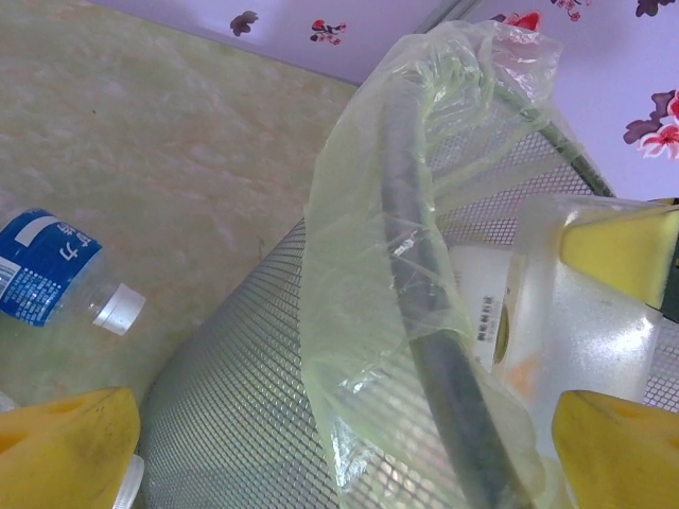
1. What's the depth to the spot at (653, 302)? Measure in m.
0.157m
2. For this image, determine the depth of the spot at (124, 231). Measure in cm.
34.5cm
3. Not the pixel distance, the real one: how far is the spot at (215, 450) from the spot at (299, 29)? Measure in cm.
60.0cm
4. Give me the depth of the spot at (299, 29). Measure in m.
0.612m
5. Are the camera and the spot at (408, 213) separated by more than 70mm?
yes
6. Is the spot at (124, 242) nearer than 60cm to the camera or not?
yes
